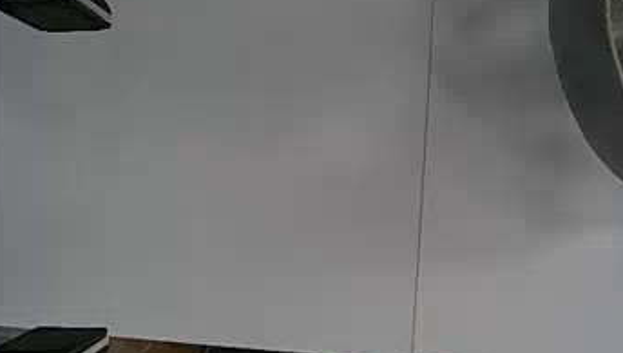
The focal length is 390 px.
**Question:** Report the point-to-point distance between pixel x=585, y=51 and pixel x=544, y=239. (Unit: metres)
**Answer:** 0.188

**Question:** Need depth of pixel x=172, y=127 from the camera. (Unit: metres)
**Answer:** 0.373

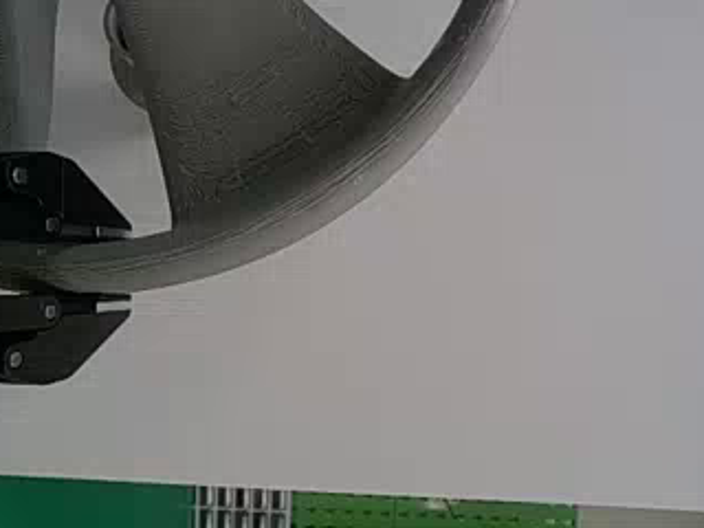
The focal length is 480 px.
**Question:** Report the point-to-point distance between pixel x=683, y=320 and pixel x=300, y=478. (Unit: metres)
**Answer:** 0.314

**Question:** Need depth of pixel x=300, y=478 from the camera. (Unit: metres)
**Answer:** 0.356

